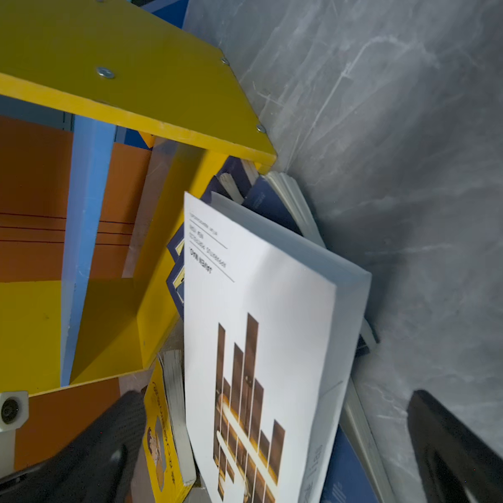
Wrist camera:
Which direction, right or left, would a robot push the white book near (x=277, y=297) to get it to the yellow cover near (x=159, y=449)? Answer in JSON.
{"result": "left"}

Is the white book near (x=277, y=297) a place that the yellow cover near (x=159, y=449) reaches by moving closer to the camera or farther from the camera? Answer in JSON.
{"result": "closer"}

When the yellow cover near (x=159, y=449) is moved to the white book near (x=277, y=297), is the motion up or down in the image? Answer in JSON.
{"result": "up"}

